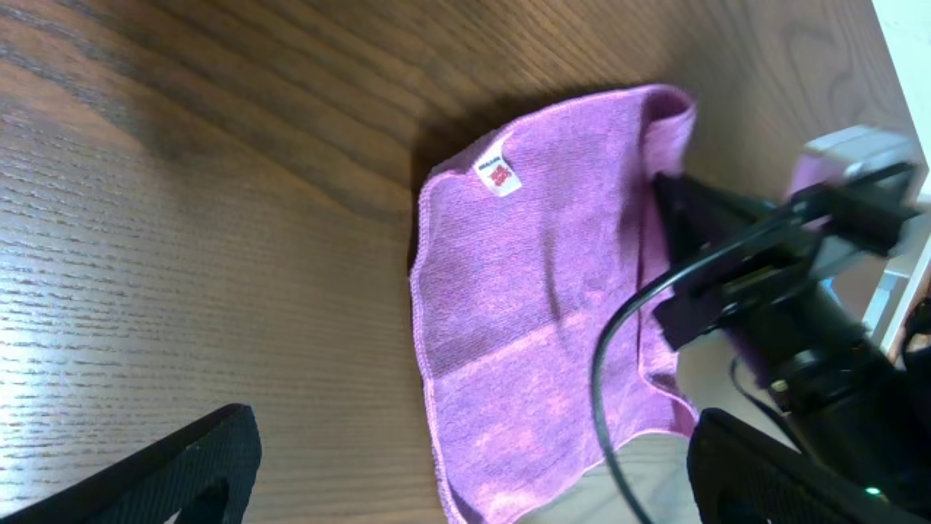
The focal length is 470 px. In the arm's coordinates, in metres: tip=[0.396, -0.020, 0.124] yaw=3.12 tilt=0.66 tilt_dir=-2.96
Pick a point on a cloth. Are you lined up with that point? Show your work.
Cloth: pixel (541, 246)
Going straight down, the gripper lands at: (270, 257)
Offset right in the image ≈ 0.152 m
Offset up in the image ≈ -0.021 m (measured in the arm's xy plane; from this camera angle, the point appears above the landing spot)
Image right, in the arm's axes = (cos(yaw), sin(yaw)) = (cos(3.12), sin(3.12)) = (-1.000, 0.022)
Image up, in the arm's axes = (-sin(yaw), cos(yaw)) = (-0.022, -1.000)
Move = offset right × image right + offset up × image up = 0.152 × (-1.000, 0.022) + (-0.021) × (-0.022, -1.000) = (-0.152, 0.024) m
Goal = tip + move = (0.396, -0.020) + (-0.152, 0.024) = (0.244, 0.004) m
Distance to move = √((-0.152)² + 0.024²) = 0.154 m
Lined up (within 0.02 m)? 0.154 ≥ 0.02, so no
